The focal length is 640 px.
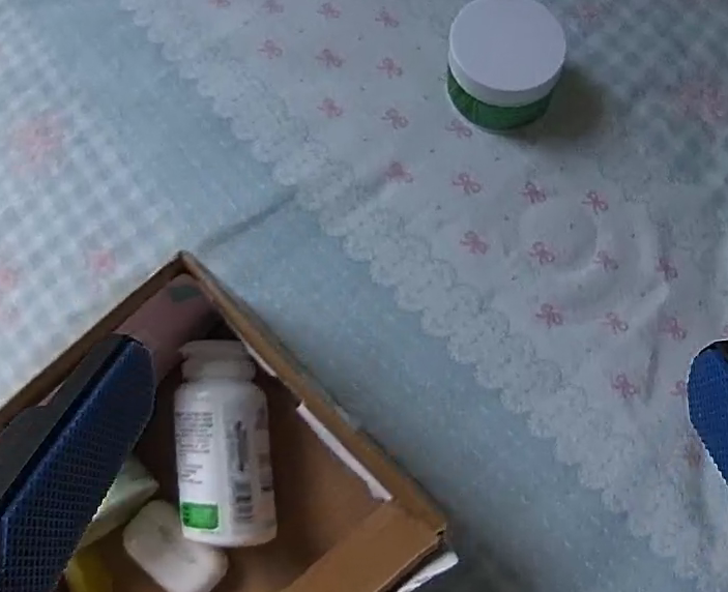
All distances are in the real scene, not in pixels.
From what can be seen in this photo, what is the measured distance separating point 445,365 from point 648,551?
0.538 ft

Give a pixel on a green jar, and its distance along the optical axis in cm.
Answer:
(507,67), 33.3 cm

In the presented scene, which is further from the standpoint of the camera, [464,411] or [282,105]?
[282,105]

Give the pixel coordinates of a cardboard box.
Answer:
(321, 523)

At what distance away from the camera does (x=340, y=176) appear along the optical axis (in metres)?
0.378

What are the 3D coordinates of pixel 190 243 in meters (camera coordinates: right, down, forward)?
(-0.105, -0.029, 0.374)

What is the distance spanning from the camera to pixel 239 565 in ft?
1.109

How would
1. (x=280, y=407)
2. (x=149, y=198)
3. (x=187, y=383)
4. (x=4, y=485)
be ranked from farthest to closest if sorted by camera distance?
1. (x=149, y=198)
2. (x=280, y=407)
3. (x=187, y=383)
4. (x=4, y=485)

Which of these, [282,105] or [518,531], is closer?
[518,531]

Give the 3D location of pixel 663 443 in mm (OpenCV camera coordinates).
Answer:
(168, 92, 334)

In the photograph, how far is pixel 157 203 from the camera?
0.380 metres

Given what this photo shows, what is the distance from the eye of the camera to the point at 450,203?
0.373 metres

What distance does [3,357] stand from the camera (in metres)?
0.367

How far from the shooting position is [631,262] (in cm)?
36.0

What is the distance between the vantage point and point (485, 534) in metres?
0.336

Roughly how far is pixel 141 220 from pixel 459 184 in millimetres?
197

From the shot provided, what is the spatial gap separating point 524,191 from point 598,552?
0.220 metres

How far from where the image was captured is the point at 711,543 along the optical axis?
0.317 meters

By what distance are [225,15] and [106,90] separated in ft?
0.325

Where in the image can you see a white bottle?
[223,440]
